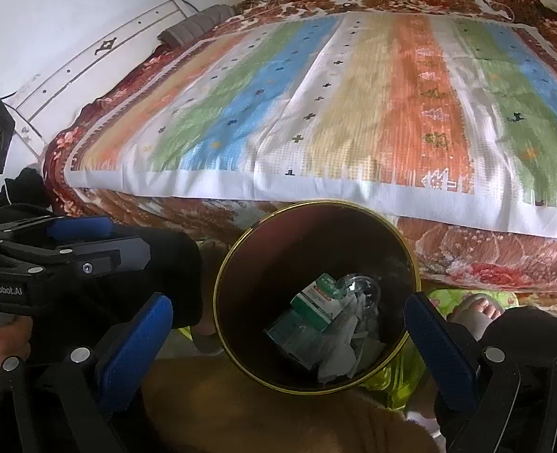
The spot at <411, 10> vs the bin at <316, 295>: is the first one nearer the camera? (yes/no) No
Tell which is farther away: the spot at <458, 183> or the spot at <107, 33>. The spot at <107, 33>
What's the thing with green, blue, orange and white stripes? A bed cover
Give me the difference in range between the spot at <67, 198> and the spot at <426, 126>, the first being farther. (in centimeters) 39 cm
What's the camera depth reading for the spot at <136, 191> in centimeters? 53 cm
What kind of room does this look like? A bedroom
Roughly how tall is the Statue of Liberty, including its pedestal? About 93 metres
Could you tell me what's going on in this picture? A round bin with some discarded items inside stands beside a bed with a striped cover, with parts of grippers showing at the edges.
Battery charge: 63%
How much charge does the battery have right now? 63%
